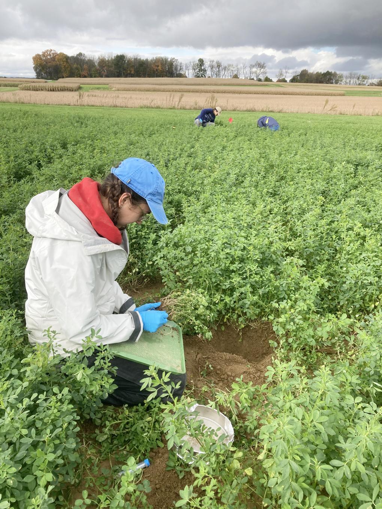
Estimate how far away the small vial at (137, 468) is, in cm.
200.8
